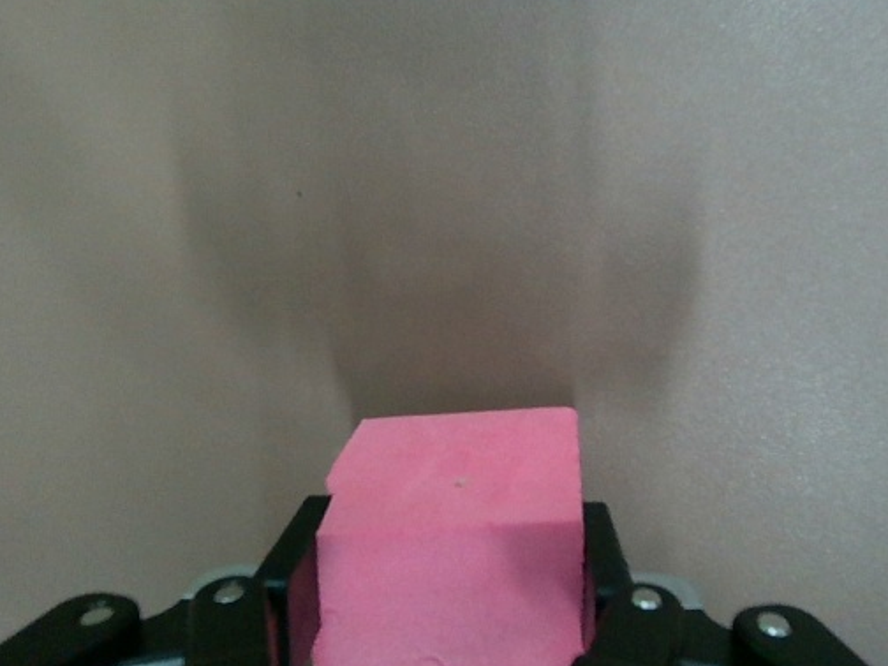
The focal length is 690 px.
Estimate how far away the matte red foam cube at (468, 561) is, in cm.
13.7
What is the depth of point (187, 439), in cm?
22.0
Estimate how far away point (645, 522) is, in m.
0.195
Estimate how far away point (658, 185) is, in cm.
18.0
